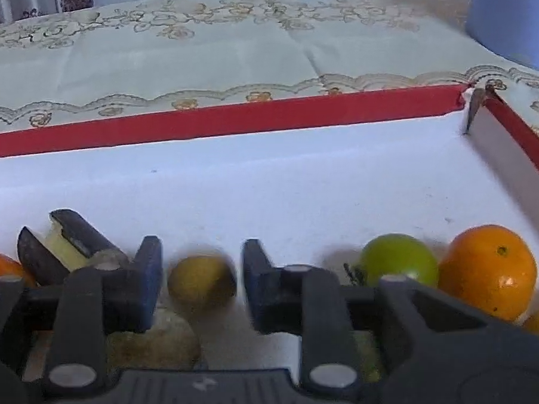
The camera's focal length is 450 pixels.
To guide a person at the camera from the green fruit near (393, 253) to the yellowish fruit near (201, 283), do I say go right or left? left
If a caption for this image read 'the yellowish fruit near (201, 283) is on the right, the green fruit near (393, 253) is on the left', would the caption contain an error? yes
